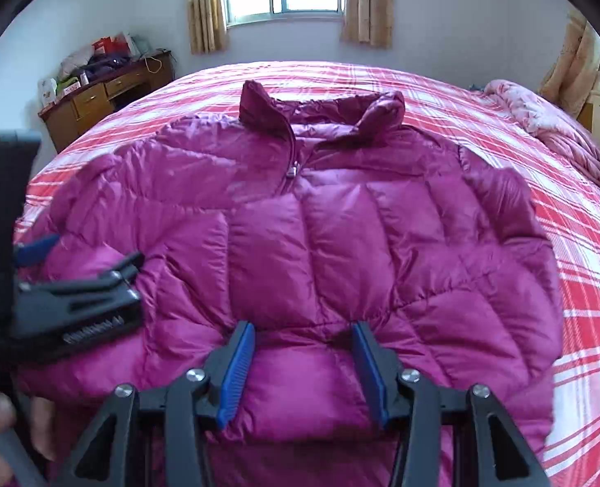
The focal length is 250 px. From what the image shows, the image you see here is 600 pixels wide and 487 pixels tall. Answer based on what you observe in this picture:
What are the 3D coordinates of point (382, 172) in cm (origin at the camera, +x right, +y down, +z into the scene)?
(6.5, -5.8, 19.0)

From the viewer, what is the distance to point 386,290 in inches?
4.69

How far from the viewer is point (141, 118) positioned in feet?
1.49

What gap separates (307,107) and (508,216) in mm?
272

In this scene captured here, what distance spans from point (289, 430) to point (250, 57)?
7.152 feet

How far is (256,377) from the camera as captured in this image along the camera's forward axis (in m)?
0.09

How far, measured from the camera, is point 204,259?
130mm

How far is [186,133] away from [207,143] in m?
0.03

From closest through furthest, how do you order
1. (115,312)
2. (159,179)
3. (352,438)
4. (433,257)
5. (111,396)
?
(111,396) → (352,438) → (115,312) → (433,257) → (159,179)

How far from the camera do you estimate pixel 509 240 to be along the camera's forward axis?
0.423 feet

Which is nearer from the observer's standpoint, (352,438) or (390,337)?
(352,438)

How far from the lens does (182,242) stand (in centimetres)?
13.7

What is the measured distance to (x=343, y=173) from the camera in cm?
19.5

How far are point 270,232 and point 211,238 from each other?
0.112ft

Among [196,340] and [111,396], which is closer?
[111,396]

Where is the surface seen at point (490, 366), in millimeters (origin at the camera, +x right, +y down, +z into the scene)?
(90, 55, 82)

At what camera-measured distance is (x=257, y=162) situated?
0.21 meters

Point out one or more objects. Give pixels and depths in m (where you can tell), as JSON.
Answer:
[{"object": "large magenta puffer jacket", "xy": [347, 229], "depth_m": 0.142}, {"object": "pink quilt", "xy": [552, 135]}]
